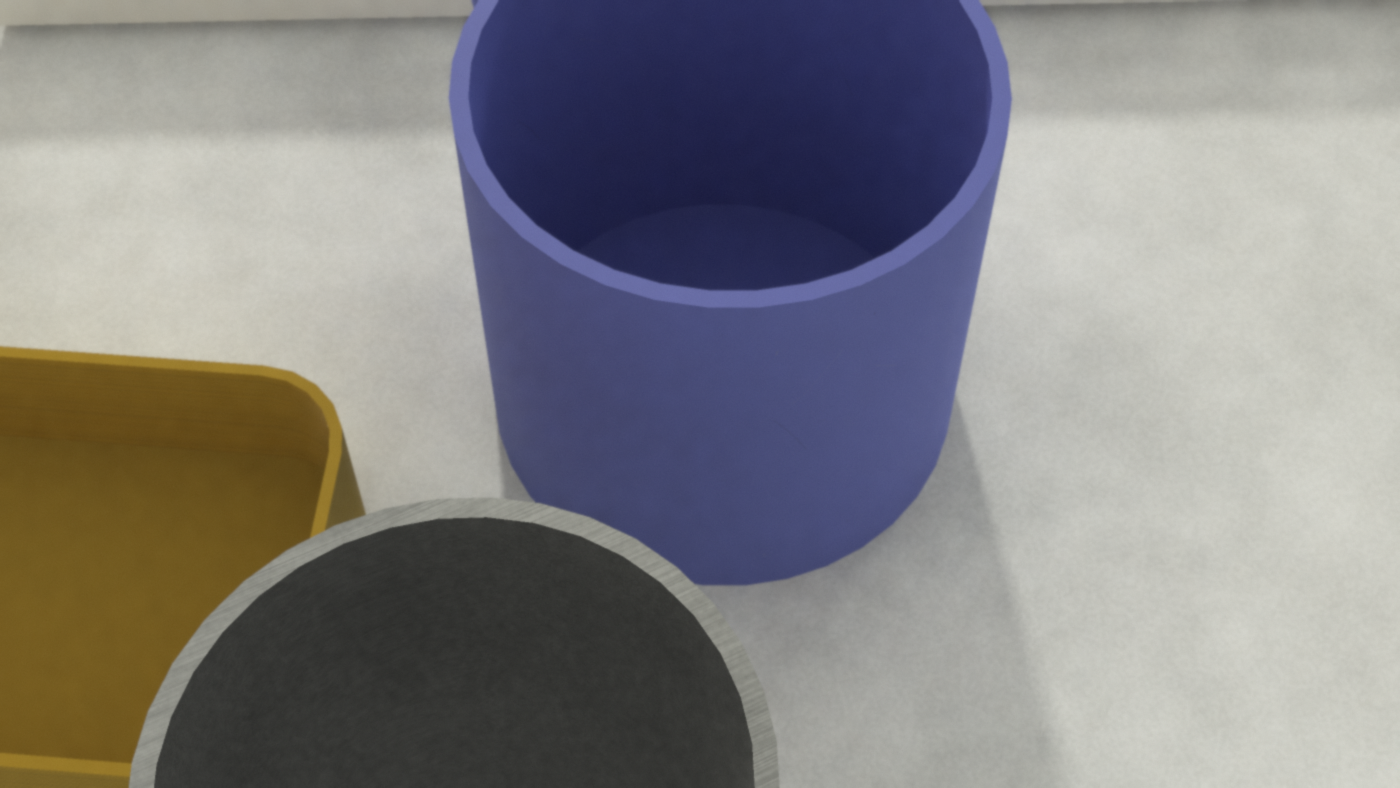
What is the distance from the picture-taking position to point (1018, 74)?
0.419m

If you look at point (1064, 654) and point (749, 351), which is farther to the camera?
point (1064, 654)

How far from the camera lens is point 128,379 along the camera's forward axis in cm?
34.5

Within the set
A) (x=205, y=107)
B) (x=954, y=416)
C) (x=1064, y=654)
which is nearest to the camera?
(x=1064, y=654)

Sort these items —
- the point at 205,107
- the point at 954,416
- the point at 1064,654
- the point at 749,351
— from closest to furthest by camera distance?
the point at 749,351 → the point at 1064,654 → the point at 954,416 → the point at 205,107

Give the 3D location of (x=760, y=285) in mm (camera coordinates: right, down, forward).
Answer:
(12, -21, 383)

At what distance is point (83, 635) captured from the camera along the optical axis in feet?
1.125

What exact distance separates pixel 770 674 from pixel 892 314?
0.258ft

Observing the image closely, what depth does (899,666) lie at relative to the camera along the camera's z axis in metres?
0.344

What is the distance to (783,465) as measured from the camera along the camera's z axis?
0.319m

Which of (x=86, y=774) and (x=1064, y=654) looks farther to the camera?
(x=1064, y=654)

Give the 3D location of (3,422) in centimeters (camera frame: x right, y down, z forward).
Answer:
(-12.7, 0.5, 36.1)

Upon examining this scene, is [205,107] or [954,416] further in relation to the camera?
[205,107]

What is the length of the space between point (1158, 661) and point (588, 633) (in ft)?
0.394

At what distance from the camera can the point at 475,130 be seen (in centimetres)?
31.3

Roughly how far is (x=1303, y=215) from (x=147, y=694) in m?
0.240

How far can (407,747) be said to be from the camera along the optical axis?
11.59 inches

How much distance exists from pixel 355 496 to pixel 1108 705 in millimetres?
135

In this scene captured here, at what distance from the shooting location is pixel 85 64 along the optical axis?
41.9cm

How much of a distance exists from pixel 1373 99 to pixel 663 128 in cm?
15.5

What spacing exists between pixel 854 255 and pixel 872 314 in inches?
3.81

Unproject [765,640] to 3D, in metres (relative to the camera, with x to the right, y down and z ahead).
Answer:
(0.011, 0.043, 0.346)

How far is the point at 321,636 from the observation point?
0.265 m
